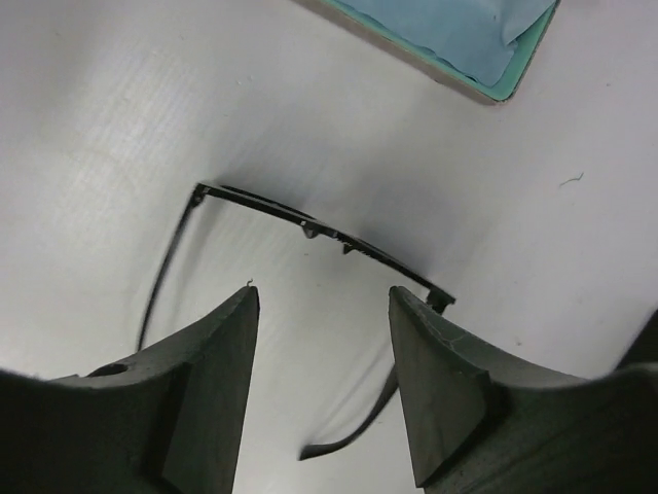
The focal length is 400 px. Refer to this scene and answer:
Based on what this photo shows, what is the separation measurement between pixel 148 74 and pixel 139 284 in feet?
0.370

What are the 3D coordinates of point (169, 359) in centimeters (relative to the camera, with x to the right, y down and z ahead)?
(-3.2, 2.2, 8.1)

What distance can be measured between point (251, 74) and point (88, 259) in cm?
13.4

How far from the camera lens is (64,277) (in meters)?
0.220

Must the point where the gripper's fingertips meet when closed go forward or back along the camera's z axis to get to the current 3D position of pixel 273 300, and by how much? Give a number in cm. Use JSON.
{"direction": "forward", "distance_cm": 9.1}

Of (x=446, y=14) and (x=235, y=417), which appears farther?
(x=446, y=14)

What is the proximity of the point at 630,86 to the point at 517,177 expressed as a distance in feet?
0.282

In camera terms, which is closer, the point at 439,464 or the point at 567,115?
the point at 439,464

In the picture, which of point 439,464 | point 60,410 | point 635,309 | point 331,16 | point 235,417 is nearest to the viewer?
point 60,410

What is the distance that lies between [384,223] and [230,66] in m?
0.120

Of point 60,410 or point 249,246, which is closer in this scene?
point 60,410

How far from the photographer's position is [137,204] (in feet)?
0.711

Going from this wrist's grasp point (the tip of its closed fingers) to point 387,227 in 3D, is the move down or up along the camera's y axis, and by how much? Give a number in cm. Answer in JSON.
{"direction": "up", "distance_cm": 2.9}

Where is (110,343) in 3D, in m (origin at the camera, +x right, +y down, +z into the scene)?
(-0.128, 0.055, 0.233)

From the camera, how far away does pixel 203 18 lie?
20.0 cm

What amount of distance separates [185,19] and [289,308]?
0.539ft

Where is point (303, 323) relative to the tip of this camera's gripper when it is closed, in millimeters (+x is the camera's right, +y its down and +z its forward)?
(-14, 29, 97)

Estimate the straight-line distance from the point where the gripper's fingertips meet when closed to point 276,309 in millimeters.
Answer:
99

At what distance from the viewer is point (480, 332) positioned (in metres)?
0.266

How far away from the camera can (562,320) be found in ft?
0.895

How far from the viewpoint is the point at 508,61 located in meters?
0.219

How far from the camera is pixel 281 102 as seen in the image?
0.704 ft

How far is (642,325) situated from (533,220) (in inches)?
4.84

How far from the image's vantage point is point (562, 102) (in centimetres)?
23.6

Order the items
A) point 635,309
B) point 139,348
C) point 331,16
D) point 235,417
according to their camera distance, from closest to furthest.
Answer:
point 235,417 < point 331,16 < point 139,348 < point 635,309

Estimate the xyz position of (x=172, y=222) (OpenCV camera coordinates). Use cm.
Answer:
(-8.7, -1.4, 22.2)

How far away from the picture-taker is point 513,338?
27.1 centimetres
